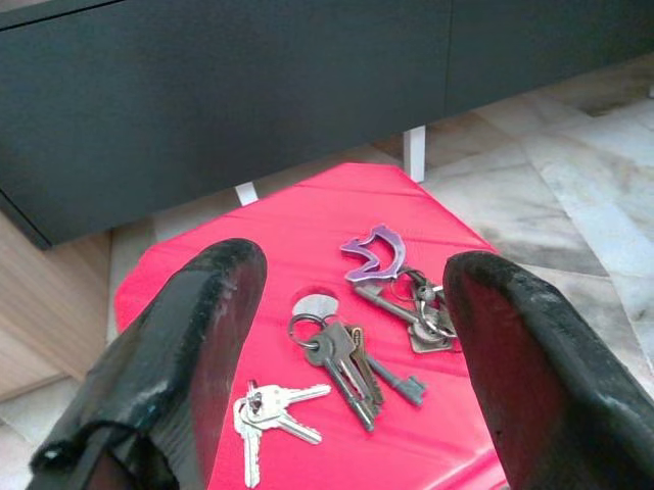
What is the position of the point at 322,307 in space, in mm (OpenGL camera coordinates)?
(-2, -47, -280)

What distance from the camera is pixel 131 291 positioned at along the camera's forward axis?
1.048 ft

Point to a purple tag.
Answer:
(370, 274)

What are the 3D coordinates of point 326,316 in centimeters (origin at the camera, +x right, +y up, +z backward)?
(0.0, -5.2, -27.3)

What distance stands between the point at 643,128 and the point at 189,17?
1.08 m

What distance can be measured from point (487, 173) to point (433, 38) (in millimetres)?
411

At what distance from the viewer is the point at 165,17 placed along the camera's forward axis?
0.54 meters

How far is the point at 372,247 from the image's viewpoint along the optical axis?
31.1 centimetres

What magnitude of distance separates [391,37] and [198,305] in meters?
0.69

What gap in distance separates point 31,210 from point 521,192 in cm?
95.8

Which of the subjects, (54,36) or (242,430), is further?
(54,36)

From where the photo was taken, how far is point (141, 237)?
1.00m

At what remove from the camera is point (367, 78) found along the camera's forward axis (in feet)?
2.27

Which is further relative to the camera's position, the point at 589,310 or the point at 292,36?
the point at 589,310

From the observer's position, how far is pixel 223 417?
0.08 meters

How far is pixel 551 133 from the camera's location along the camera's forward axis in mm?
1053

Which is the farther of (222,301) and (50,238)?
(50,238)

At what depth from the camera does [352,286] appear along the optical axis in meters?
0.28
